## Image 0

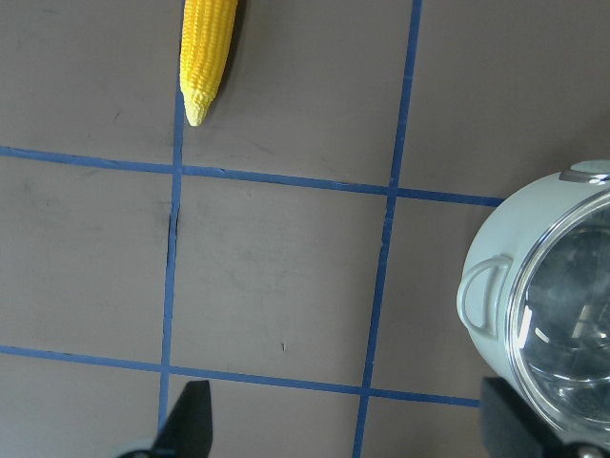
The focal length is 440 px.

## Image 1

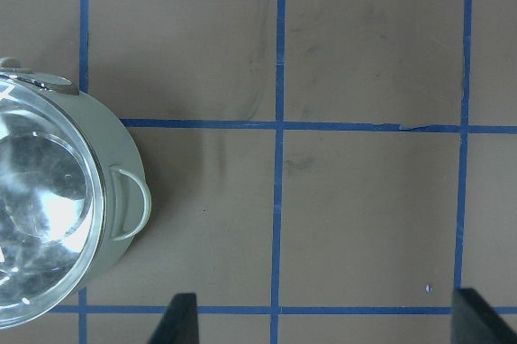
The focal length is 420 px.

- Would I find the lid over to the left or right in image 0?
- Right
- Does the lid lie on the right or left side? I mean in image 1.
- Left
